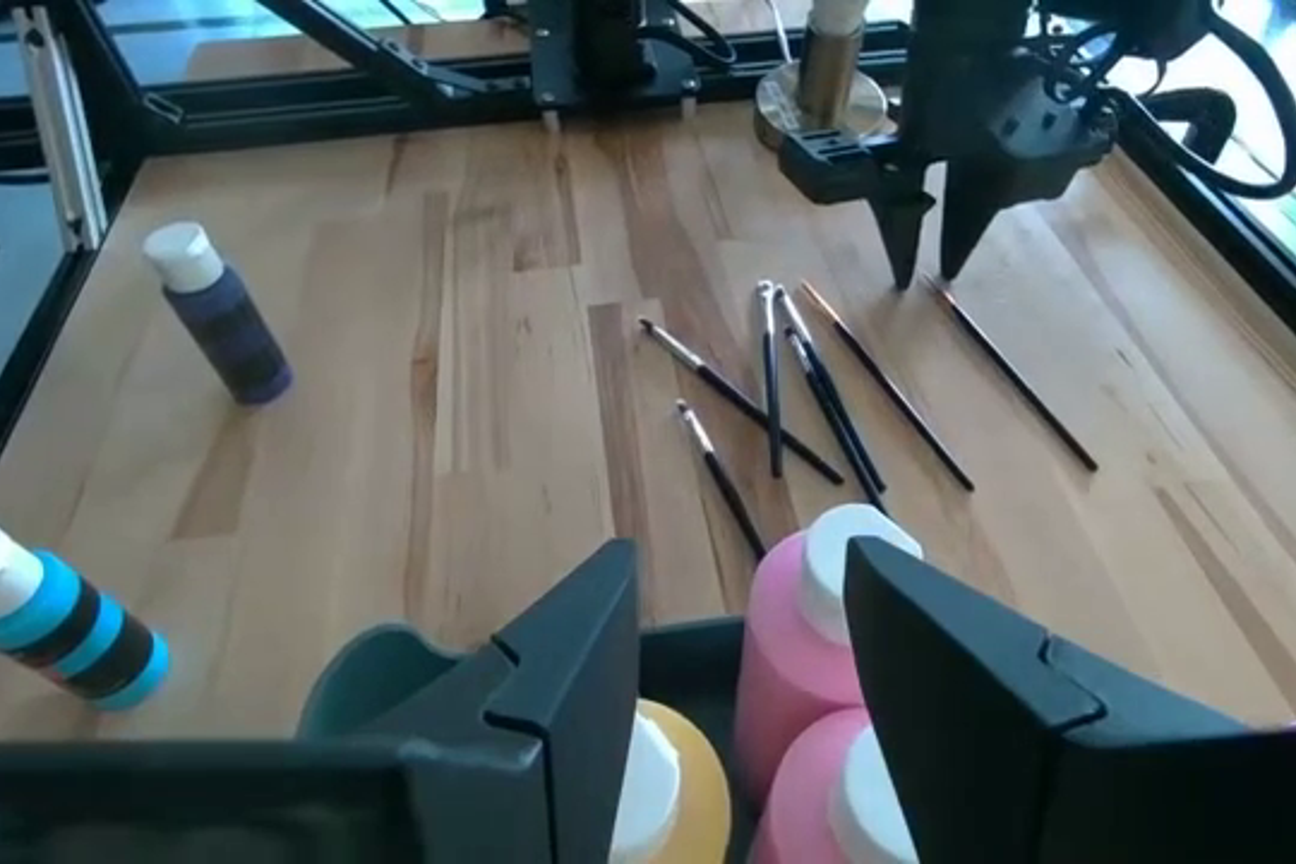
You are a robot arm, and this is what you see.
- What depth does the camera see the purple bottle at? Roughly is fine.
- About 0.38 m.
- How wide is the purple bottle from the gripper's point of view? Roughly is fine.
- About 0.03 m.
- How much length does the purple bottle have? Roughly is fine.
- About 0.10 m.
